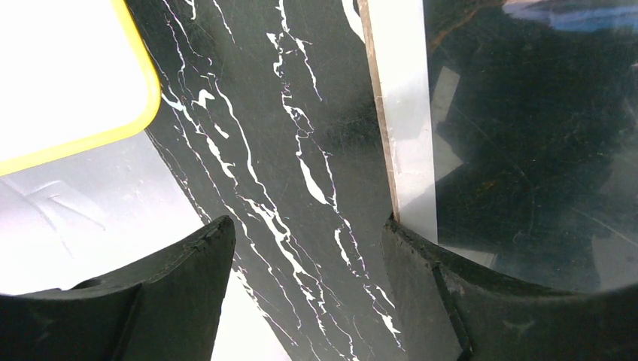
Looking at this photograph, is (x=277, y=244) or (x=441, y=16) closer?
(x=441, y=16)

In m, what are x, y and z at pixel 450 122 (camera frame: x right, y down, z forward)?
(0.044, -0.020, 0.104)

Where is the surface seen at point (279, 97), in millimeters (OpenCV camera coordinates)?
(-15, -39, 145)

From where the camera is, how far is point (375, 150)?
0.426 feet

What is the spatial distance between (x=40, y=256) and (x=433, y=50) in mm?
296

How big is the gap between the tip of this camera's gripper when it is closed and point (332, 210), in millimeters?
22

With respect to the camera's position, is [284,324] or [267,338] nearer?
[284,324]

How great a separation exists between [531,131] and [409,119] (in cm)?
3.6

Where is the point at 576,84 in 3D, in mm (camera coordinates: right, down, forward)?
(66, -25, 80)

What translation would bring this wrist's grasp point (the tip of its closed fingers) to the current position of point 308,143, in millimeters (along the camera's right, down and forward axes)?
(0, -36, 1)

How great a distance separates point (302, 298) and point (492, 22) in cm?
21.6

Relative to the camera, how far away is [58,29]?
0.448 ft

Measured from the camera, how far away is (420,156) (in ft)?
0.386

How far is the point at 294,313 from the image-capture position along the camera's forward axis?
272 millimetres

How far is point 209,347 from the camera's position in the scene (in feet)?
0.371

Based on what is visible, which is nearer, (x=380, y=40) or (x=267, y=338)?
(x=380, y=40)

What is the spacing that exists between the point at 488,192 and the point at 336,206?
7.3 cm

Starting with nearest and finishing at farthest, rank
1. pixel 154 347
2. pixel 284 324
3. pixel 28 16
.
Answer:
pixel 154 347
pixel 28 16
pixel 284 324

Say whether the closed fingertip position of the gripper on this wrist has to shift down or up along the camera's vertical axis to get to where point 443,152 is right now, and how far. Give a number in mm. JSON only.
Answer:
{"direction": "up", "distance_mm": 28}

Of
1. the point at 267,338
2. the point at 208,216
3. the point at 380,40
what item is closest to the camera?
the point at 380,40

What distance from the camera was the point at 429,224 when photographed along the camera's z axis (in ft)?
0.434

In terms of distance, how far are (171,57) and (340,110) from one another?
107 mm

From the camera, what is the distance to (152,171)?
0.302 metres

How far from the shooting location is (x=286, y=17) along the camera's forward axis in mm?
121

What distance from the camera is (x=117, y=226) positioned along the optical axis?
0.285 meters

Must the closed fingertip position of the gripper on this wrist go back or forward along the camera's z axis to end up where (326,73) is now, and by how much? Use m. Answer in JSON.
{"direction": "back", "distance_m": 0.026}

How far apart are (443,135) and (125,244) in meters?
0.283
